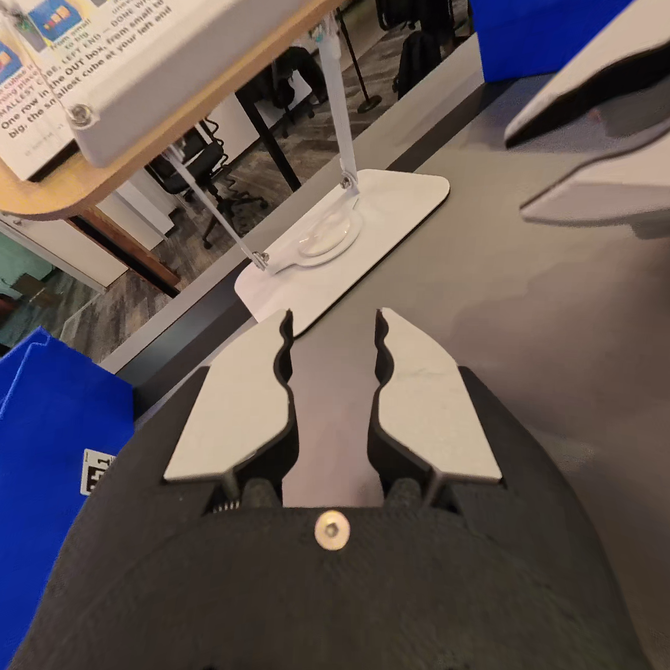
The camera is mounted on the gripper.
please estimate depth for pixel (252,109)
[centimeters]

Approximately 151.5 cm.

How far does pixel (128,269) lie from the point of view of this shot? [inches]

Approximately 132.2 in.

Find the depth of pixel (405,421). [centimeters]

Approximately 7.3 cm.

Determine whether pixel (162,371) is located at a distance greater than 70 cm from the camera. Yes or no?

No.

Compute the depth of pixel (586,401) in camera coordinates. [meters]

Approximately 0.131 m.

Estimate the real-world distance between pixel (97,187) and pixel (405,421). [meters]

Approximately 0.210 m.

